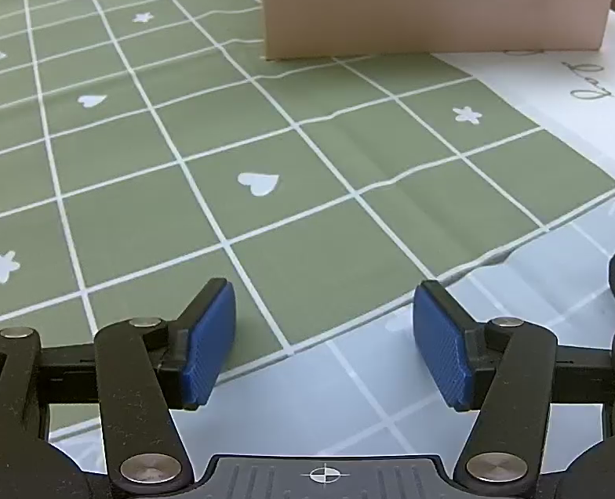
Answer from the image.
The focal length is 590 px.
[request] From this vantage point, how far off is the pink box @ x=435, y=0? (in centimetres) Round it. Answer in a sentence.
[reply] By my estimate, the pink box @ x=435, y=0 is 28 cm from the camera.
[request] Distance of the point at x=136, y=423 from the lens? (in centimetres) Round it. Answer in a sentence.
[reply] The distance from the camera to the point at x=136, y=423 is 7 cm.
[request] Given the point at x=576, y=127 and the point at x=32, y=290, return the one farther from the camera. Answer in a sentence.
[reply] Checking the point at x=576, y=127 against the point at x=32, y=290, the farther from the camera turns out to be the point at x=576, y=127.
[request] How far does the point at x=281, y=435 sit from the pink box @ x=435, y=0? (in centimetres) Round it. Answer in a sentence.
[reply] The estimated distance from the point at x=281, y=435 to the pink box @ x=435, y=0 is 23 cm.
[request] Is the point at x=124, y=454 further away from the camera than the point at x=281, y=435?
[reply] no
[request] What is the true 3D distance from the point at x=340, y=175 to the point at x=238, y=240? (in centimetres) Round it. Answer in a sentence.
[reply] Between the point at x=340, y=175 and the point at x=238, y=240, the distance is 5 cm.
